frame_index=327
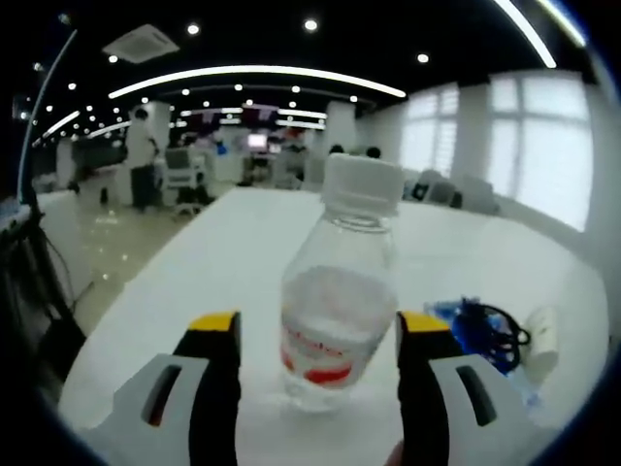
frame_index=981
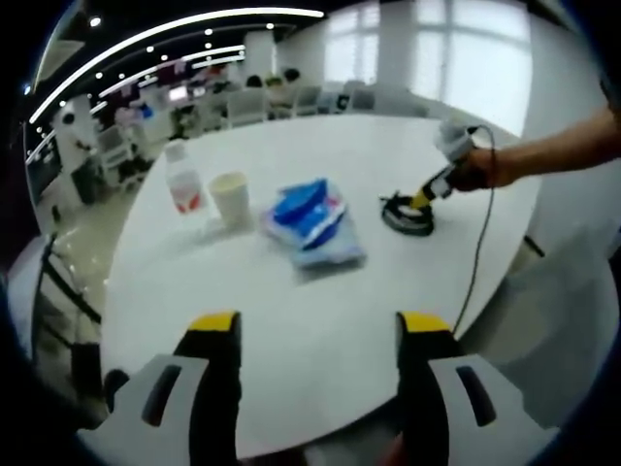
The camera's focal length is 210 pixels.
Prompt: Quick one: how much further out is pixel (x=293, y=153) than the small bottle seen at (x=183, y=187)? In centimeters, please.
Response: approximately 36.1cm

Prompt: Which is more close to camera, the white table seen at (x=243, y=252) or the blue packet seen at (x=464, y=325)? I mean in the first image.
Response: the blue packet

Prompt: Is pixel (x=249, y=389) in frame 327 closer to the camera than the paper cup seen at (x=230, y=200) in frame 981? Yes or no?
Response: yes

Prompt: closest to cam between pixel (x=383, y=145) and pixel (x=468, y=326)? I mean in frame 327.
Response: pixel (x=468, y=326)

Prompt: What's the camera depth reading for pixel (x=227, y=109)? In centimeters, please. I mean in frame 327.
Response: approximately 451.0cm

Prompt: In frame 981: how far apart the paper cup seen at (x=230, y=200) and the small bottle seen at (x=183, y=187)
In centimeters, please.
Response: approximately 8.2cm

